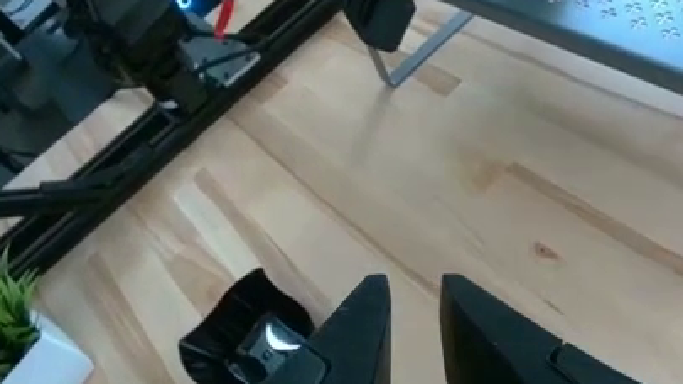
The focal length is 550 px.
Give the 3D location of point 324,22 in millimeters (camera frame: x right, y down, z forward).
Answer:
(-18, -190, 622)

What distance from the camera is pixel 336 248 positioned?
441 mm

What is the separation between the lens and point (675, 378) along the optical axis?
295 mm

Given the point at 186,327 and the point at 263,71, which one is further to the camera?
the point at 263,71

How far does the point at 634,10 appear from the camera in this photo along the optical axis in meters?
0.257

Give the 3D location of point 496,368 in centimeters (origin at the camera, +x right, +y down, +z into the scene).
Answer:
(2.1, 2.4, 7.3)

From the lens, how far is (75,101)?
2.046m

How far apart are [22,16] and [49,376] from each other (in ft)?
8.903

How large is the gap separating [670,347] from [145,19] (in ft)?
1.573

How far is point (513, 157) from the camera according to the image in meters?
0.423

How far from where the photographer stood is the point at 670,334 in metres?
0.309

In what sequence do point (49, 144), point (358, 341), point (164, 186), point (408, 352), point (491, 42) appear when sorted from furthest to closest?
point (49, 144) → point (164, 186) → point (491, 42) → point (408, 352) → point (358, 341)

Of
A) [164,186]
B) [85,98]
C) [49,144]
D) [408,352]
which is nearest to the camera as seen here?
[408,352]

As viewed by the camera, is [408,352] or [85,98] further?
[85,98]

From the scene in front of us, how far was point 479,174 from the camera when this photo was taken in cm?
42.6

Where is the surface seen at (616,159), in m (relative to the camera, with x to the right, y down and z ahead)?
(0.200, -0.024, 0.386)

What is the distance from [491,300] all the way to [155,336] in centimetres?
42.7

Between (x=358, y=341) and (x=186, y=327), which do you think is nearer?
(x=358, y=341)

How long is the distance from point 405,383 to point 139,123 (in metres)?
0.427

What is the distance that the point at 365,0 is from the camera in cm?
29.0

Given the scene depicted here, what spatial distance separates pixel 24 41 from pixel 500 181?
8.928 ft

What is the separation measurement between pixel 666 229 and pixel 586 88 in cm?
14.1

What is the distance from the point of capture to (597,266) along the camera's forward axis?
0.349 meters
